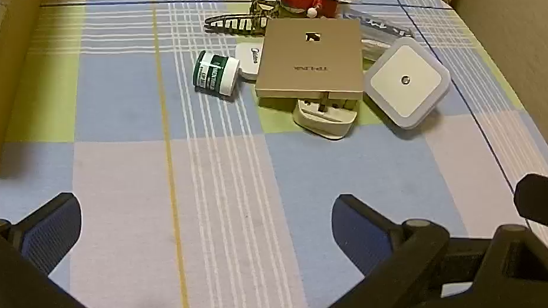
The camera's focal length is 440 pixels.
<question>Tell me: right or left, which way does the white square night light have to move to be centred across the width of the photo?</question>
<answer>left</answer>
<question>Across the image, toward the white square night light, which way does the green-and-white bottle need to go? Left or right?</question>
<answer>right</answer>
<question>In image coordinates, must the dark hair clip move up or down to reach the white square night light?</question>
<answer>down</answer>
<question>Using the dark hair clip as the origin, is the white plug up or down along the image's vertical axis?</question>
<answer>down</answer>
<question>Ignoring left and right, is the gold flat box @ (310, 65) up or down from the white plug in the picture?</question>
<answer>up</answer>
